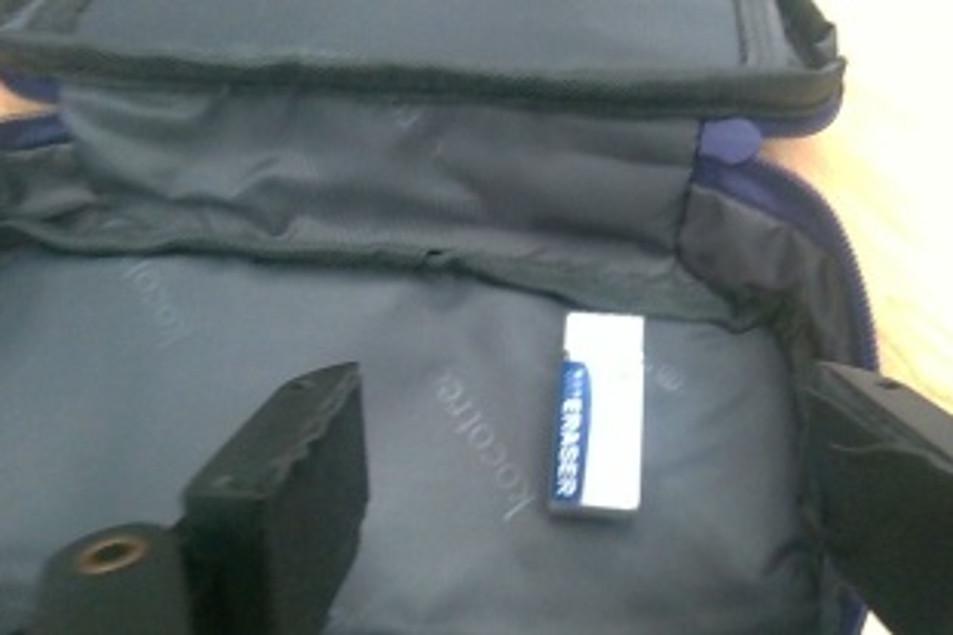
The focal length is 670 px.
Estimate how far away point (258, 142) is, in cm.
16.1
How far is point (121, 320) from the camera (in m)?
0.158
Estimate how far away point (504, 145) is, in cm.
15.5
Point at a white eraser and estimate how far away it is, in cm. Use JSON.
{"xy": [599, 412], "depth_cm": 13.8}
